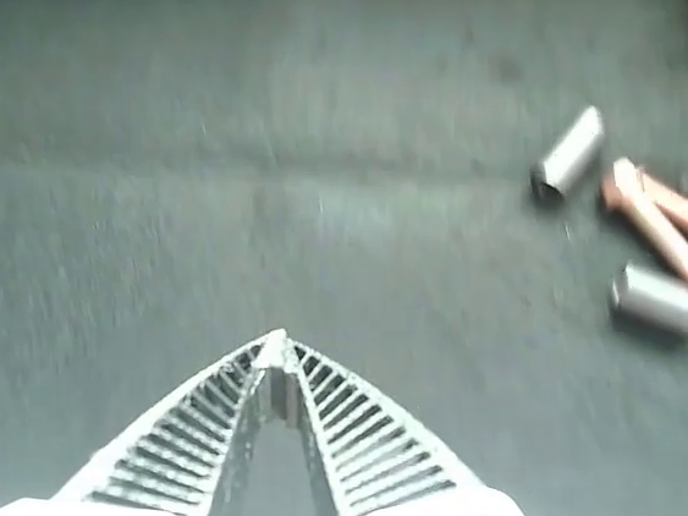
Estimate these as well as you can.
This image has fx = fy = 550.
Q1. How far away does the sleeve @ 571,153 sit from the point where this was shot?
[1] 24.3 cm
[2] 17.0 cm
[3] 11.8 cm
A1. [1] 24.3 cm

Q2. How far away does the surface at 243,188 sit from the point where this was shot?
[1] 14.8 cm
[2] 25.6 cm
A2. [2] 25.6 cm

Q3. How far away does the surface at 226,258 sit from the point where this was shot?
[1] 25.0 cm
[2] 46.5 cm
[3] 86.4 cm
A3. [1] 25.0 cm

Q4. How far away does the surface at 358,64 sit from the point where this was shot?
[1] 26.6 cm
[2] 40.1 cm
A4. [1] 26.6 cm

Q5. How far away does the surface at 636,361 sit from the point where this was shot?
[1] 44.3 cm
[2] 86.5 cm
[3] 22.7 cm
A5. [3] 22.7 cm

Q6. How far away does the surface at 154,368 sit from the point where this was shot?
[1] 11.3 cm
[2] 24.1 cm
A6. [2] 24.1 cm

